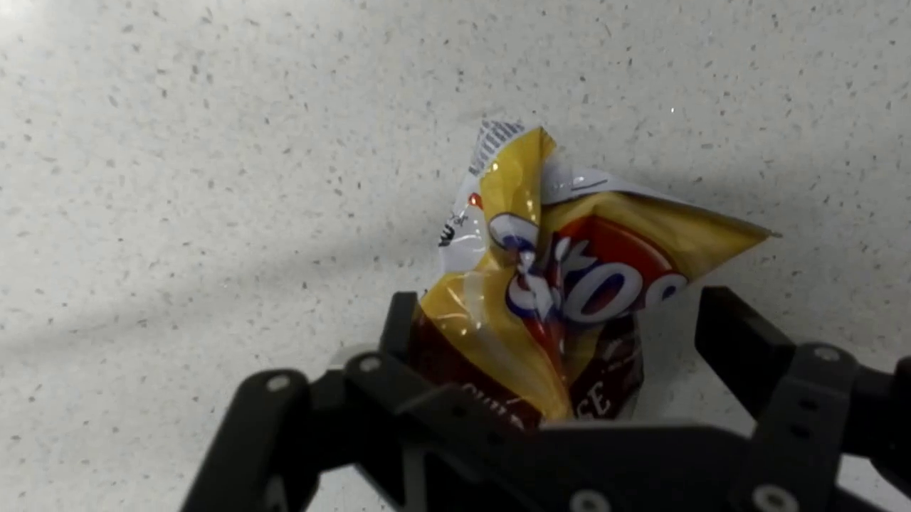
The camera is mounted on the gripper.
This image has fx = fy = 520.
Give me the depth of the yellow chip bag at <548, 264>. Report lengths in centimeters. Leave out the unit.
15.0

